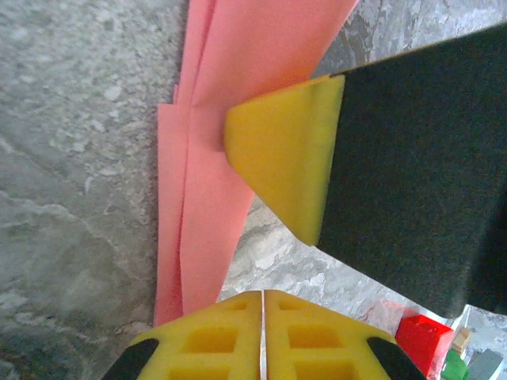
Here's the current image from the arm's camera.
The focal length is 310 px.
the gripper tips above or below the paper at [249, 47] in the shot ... below
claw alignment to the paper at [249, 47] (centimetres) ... 0.4 to the left / 7.0 up
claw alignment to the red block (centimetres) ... 13.8 to the right / 15.4 down
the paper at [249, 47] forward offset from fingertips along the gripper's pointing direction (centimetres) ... 2.6
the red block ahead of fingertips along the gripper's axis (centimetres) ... 11.4
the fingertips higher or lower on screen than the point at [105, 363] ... higher
